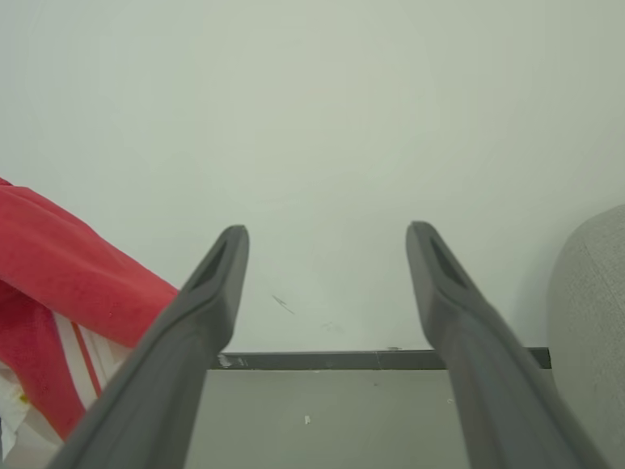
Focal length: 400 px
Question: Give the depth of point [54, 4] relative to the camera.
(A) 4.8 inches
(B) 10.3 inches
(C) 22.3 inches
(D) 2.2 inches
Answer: C

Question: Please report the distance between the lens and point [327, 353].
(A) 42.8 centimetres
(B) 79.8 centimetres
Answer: B

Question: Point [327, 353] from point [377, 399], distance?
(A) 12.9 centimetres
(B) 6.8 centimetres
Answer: A

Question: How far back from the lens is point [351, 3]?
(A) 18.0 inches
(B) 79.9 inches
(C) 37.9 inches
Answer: A

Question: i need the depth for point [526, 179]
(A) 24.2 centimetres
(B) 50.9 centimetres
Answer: B

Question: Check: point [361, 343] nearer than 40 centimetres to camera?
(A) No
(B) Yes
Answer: A

